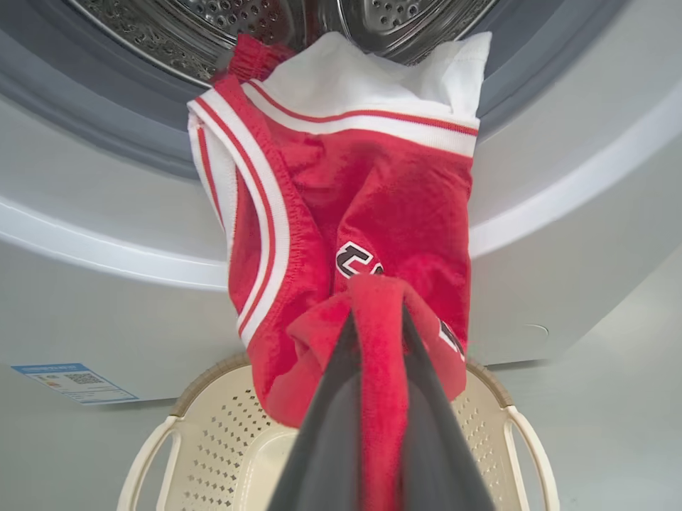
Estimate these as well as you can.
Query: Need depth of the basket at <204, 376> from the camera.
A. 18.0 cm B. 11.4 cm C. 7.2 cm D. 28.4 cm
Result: D. 28.4 cm
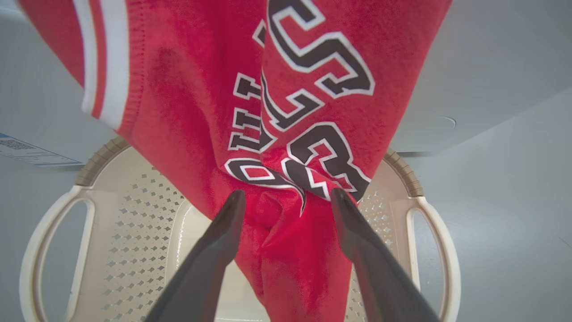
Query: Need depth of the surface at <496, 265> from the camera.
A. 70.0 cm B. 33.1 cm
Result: B. 33.1 cm
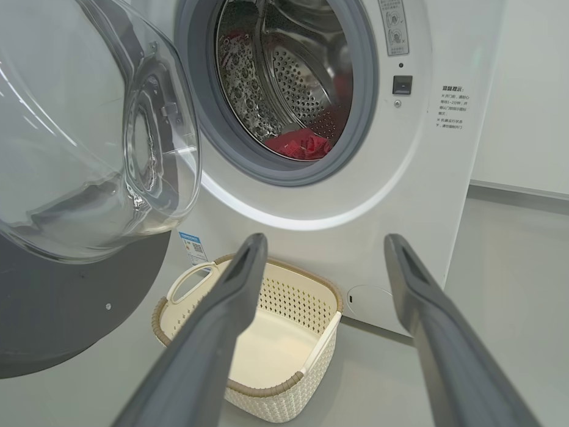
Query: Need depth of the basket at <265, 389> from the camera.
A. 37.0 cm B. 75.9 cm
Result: A. 37.0 cm
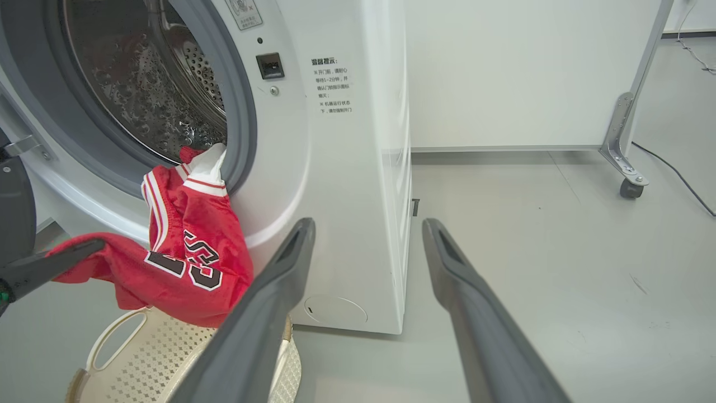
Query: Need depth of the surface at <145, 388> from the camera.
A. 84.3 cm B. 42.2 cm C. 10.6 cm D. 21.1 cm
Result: B. 42.2 cm
